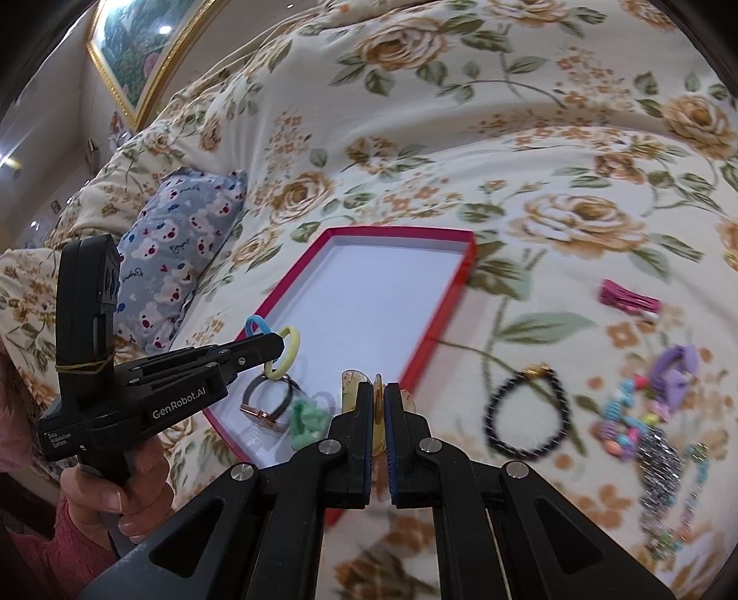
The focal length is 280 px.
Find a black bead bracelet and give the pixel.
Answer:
(526,416)

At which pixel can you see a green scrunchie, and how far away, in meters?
(307,423), 0.217 meters

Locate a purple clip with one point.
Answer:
(676, 372)

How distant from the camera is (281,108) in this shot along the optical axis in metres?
0.484

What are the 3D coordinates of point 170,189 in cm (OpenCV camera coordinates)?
(-56.5, -35.0, 58.0)

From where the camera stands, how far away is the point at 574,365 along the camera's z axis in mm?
163

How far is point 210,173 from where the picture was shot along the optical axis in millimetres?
679

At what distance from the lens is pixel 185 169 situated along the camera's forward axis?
657mm

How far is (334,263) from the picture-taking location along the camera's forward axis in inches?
14.50

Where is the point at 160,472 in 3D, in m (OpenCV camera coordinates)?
(-0.135, 0.098, 0.121)

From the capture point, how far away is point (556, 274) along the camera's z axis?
21.5 centimetres

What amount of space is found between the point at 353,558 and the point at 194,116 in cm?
112.8

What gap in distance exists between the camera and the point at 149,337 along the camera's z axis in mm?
504

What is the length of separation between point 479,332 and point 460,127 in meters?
0.394

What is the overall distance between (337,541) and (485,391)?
148 mm

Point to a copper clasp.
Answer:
(268, 406)

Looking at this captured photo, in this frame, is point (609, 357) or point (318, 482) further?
point (609, 357)

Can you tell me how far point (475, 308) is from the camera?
0.785 feet

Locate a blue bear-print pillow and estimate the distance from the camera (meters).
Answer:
(180,258), 0.566 meters

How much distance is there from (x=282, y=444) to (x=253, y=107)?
717 mm

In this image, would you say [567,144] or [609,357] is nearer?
[609,357]

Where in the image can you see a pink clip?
(630, 299)

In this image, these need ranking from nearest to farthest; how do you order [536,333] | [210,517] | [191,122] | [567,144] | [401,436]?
1. [210,517]
2. [401,436]
3. [536,333]
4. [567,144]
5. [191,122]
